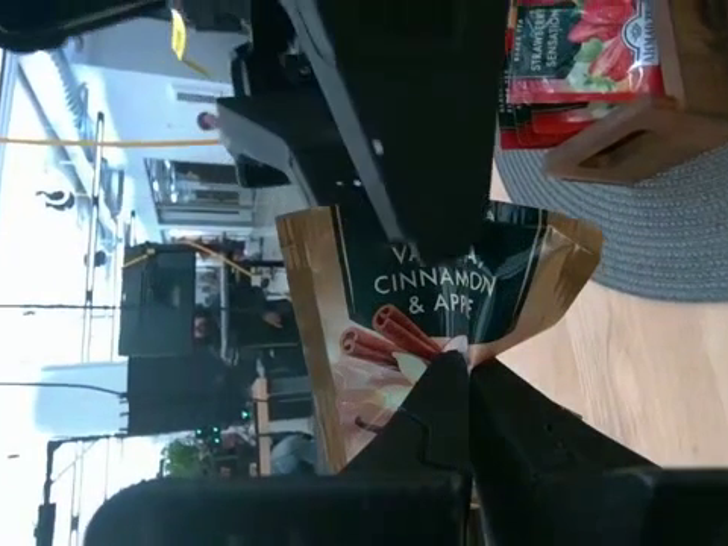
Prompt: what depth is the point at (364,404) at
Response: Estimated at 11.0 centimeters.

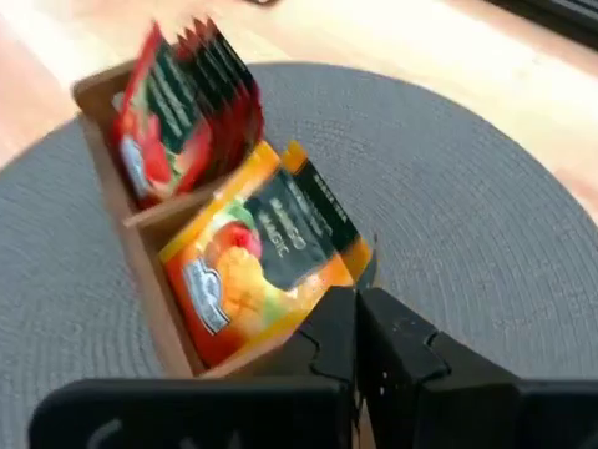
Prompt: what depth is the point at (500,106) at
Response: Estimated at 26.2 centimeters.

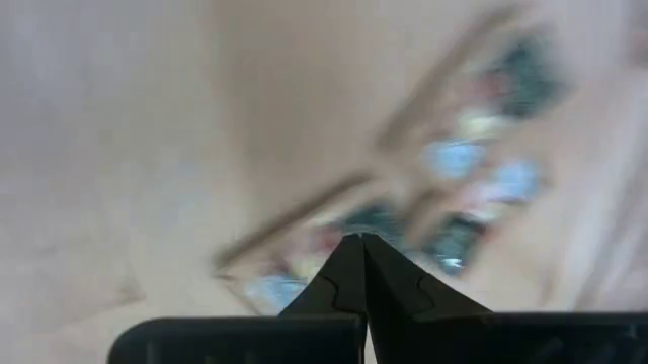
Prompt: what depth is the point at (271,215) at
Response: Estimated at 12.3 centimeters.

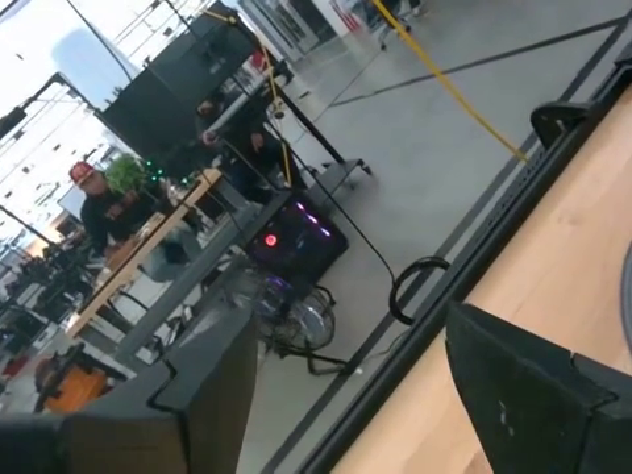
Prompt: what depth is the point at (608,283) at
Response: Estimated at 36.3 centimeters.

